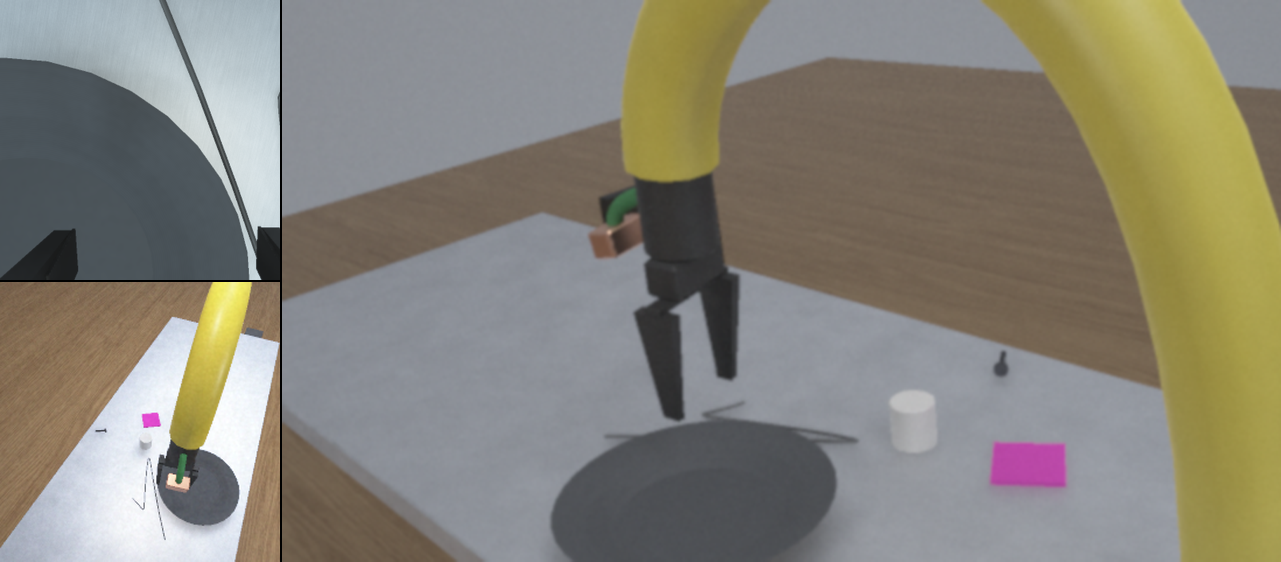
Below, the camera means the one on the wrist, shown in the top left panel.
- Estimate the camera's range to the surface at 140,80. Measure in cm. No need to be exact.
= 19
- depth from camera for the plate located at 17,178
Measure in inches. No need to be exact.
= 8
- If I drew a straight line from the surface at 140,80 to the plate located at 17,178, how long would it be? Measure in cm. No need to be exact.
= 8
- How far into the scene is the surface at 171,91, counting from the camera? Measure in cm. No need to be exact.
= 19
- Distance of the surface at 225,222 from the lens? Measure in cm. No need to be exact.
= 17
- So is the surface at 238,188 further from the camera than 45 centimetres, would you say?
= No.
